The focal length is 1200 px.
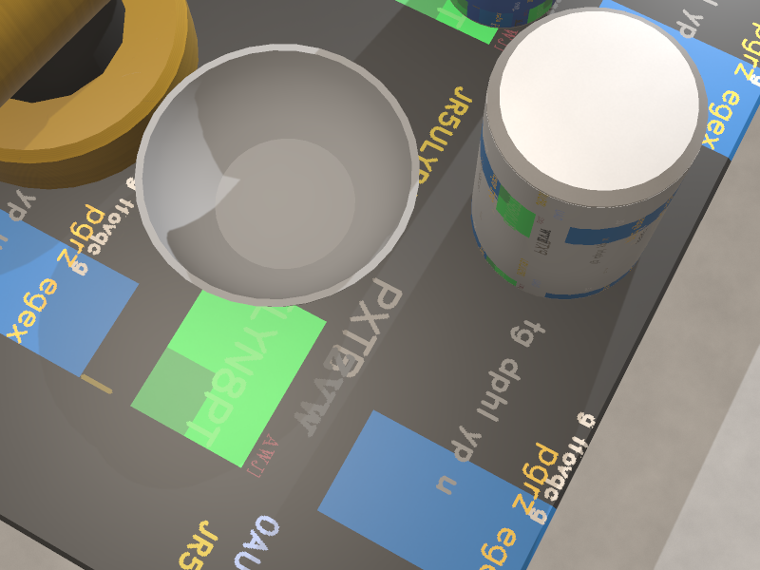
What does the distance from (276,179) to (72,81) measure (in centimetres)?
9.1

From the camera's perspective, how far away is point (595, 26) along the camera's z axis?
40.8cm

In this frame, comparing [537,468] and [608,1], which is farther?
[608,1]

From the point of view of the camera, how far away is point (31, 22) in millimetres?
414

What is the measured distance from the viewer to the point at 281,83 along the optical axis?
502 mm

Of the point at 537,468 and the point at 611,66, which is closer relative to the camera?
the point at 611,66

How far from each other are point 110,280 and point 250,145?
8.2 centimetres

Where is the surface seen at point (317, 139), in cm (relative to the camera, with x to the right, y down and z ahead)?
(-2.6, -6.2, 51.1)

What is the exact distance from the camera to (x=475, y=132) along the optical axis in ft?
1.697

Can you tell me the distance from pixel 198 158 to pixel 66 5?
0.323ft

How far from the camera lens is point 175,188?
0.492 metres

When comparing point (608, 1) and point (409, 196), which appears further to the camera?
point (608, 1)

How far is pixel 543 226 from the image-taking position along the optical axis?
41.9 cm

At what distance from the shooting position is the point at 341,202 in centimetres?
50.4

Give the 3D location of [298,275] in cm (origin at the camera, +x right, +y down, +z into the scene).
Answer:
(-3.3, -0.4, 49.1)

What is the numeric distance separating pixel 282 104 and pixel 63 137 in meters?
0.091

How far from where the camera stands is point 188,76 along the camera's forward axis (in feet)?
1.594

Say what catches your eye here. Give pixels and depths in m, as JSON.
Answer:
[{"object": "can", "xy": [582, 149], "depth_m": 0.394}]
